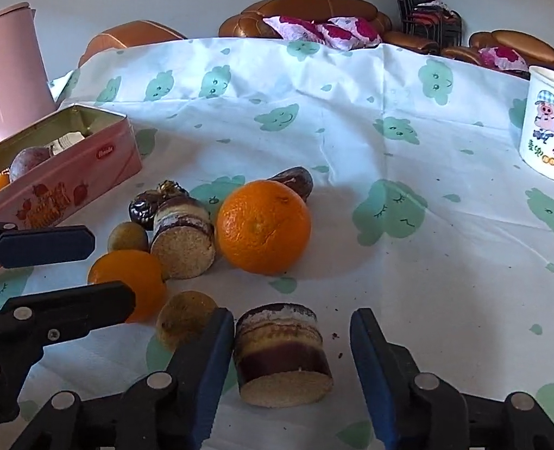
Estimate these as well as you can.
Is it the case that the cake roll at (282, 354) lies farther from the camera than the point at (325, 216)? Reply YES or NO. NO
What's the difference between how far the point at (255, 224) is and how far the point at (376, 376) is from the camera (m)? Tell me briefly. Estimated 0.070 m.
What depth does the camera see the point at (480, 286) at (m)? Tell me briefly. Depth: 0.155 m.
